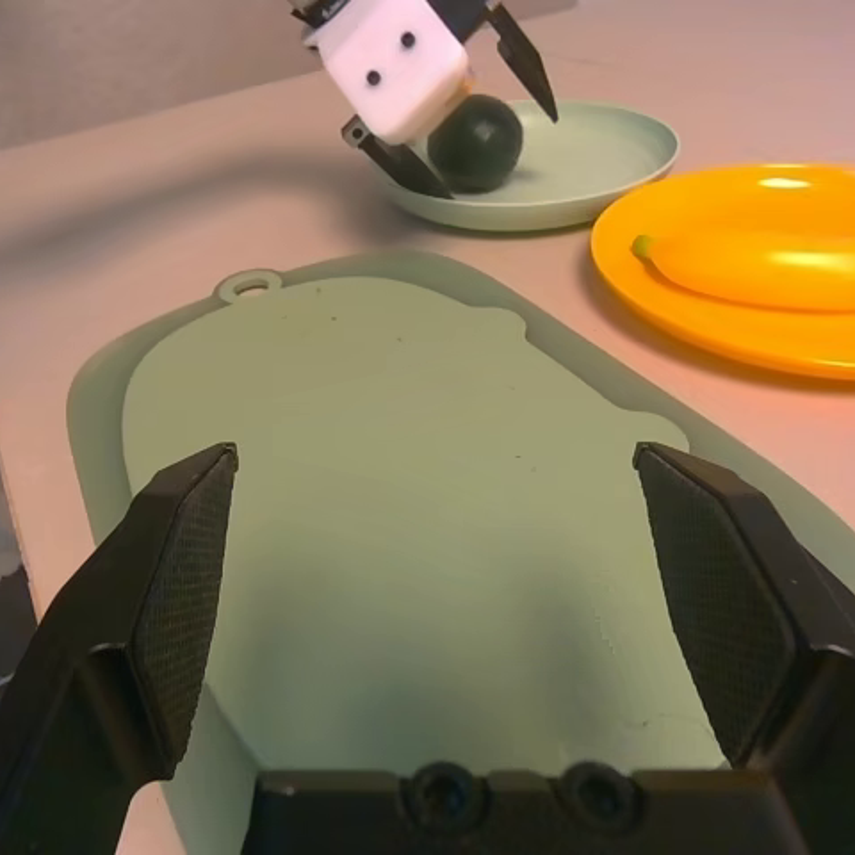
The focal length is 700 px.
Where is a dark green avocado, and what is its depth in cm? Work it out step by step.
Position in the image: (476, 146)
Opposite edges: (445, 180), (514, 111)
Size in pixels = √((514 - 445)² + (180 - 111)²) = 98 px
Real size ≈ 5.5 cm
Distance from the camera = focal length · real size / size in pixels = 700 · 5.5 / 98 = 39.3 cm
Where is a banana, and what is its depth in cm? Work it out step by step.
Position in the image: (756, 268)
Opposite edges: (794, 236), (796, 309)
Size in pixels = √((796 - 794)² + (309 - 236)²) = 73 px
Real size ≈ 3.1 cm
Distance from the camera = focal length · real size / size in pixels = 700 · 3.1 / 73 = 29.7 cm
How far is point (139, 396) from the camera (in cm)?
31.4
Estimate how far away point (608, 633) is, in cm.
20.1
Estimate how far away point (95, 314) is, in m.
0.37
